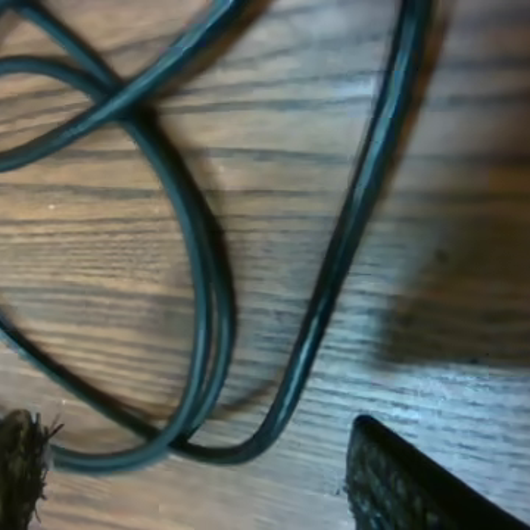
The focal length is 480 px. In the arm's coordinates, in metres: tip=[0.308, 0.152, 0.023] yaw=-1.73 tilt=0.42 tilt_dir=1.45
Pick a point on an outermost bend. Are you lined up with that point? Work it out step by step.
Outermost bend: at (228, 451)
Spot straight below the gripper: (255, 347)
Gap right in the picture ≈ -0.005 m
Gap up in the picture ≈ -0.036 m
Picture right, in the arm's axes = (cos(yaw), sin(yaw)) = (cos(-1.73), sin(-1.73)) = (-0.159, -0.987)
Picture up, in the arm's axes = (-sin(yaw), cos(yaw)) = (0.987, -0.159)
Move = gap right × picture right + gap up × picture up = -0.005 × (-0.159, -0.987) + (-0.036) × (0.987, -0.159) = (-0.035, 0.011) m
New position = tip + move = (0.308, 0.152) + (-0.035, 0.011) = (0.273, 0.163) m
Distance to move = √((-0.035)² + 0.011²) = 0.037 m
Lined up (within 0.02 m)? 0.037 ≥ 0.02, so no
